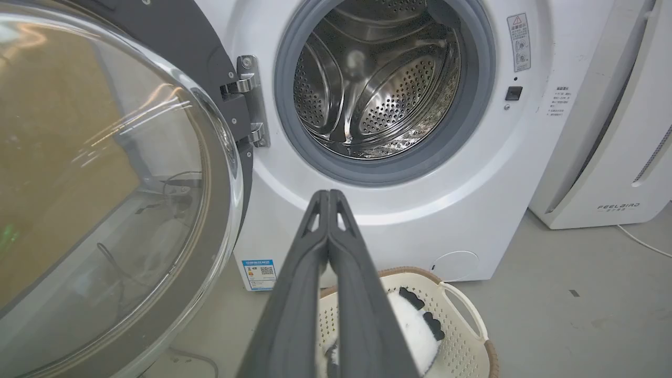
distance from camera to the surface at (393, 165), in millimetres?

The distance between the lens and the surface at (393, 165) is 478mm.

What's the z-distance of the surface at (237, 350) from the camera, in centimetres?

The range from the camera to the surface at (237, 350) is 53.5cm.

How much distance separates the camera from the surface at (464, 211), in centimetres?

Measured from the camera, the surface at (464, 211) is 49.3cm away.

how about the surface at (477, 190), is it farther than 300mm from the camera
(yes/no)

yes

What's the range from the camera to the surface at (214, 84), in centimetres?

The camera is separated from the surface at (214, 84) by 29.6cm.

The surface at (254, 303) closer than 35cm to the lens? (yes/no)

no

